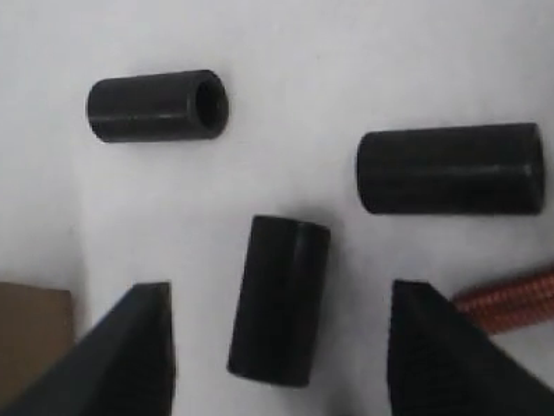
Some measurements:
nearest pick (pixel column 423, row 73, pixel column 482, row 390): Pixel column 482, row 390
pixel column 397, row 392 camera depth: 11.5 centimeters
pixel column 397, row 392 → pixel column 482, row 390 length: 3.3 centimeters
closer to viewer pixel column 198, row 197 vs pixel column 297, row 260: Pixel column 297, row 260
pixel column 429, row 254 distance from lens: 15.1 centimeters
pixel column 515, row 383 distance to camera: 8.6 centimeters
